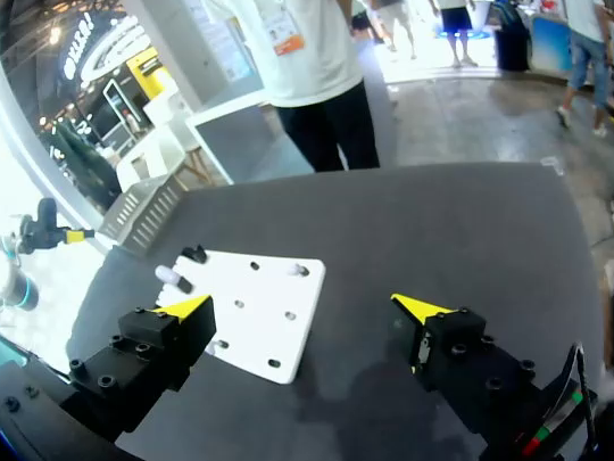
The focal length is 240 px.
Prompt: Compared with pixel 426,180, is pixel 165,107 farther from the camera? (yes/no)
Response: yes

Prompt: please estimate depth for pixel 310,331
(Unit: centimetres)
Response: 25.9 cm

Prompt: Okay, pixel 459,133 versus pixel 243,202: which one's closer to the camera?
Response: pixel 243,202

